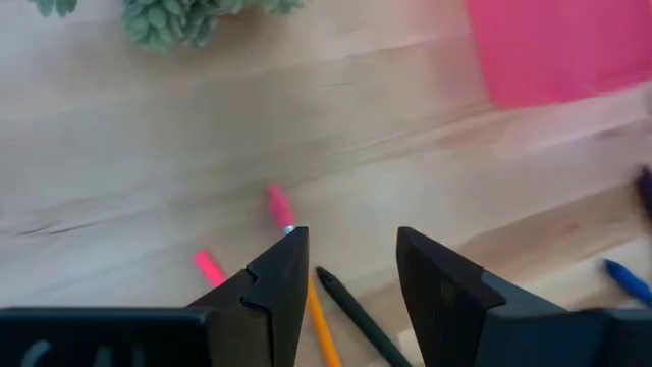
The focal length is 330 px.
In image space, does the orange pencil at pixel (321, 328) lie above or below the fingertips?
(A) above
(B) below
(B)
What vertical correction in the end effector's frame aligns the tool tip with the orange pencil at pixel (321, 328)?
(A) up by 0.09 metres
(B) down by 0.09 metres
(B)
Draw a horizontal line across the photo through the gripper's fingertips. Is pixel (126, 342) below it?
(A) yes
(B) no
(A)
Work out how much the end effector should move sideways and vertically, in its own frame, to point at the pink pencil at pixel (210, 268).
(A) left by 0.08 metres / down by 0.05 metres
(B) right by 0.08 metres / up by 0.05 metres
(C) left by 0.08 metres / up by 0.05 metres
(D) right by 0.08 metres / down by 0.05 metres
(A)
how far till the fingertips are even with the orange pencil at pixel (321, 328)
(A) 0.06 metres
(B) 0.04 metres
(A)
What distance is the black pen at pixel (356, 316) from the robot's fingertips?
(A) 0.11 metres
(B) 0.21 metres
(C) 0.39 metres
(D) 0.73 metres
(A)
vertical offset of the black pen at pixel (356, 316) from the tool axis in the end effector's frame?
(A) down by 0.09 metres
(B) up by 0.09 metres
(A)
